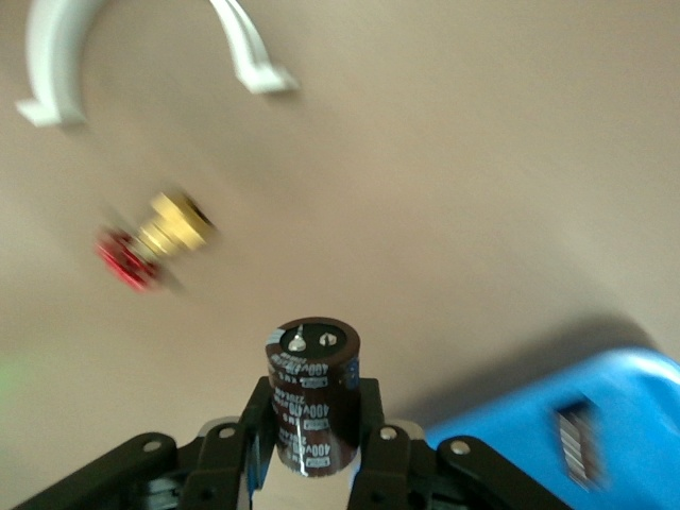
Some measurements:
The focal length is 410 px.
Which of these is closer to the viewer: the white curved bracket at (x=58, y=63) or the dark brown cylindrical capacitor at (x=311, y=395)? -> Going with the dark brown cylindrical capacitor.
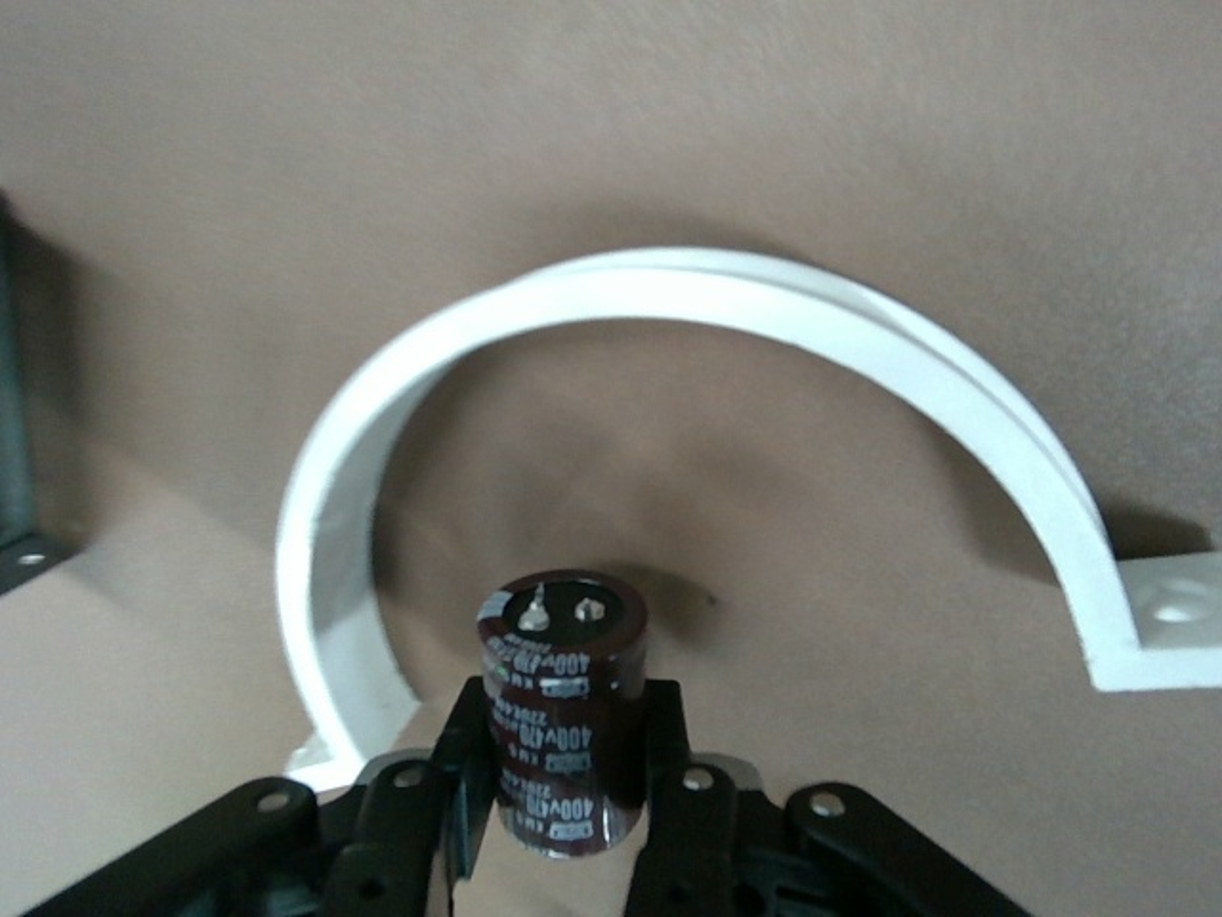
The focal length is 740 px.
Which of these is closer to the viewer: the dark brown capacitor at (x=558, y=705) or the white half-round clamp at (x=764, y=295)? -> Going with the white half-round clamp.
